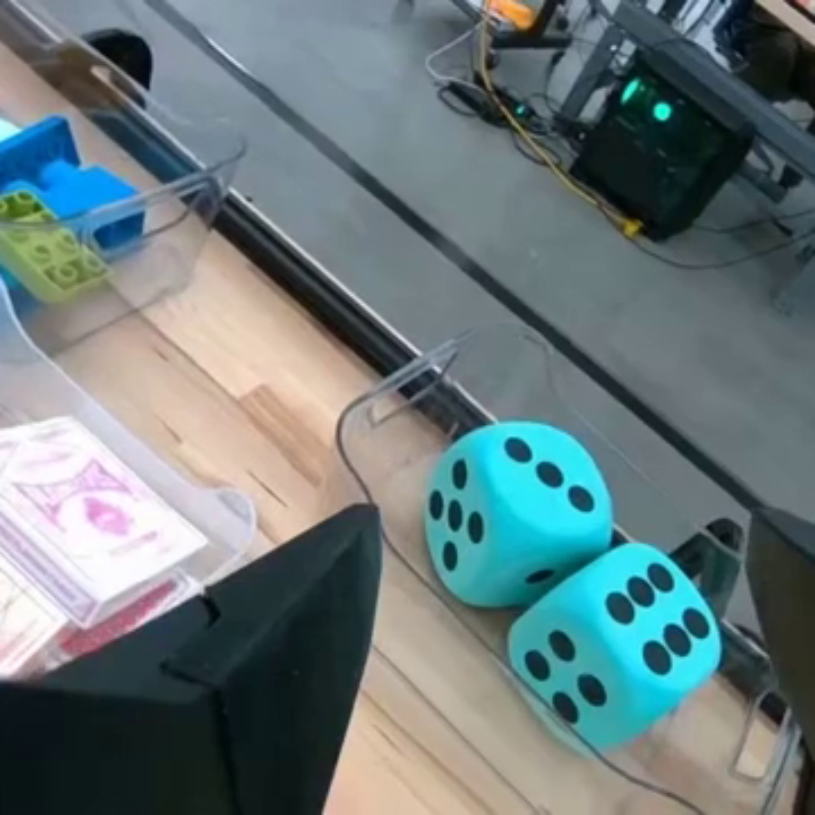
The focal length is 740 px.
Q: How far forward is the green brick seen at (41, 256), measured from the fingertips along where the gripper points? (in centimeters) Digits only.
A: 28.2
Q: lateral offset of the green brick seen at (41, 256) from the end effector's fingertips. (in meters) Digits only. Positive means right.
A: -0.244
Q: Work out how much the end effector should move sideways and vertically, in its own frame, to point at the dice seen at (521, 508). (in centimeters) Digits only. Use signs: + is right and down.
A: 0.2, 12.5
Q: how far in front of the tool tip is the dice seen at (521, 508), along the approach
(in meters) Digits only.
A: 0.241
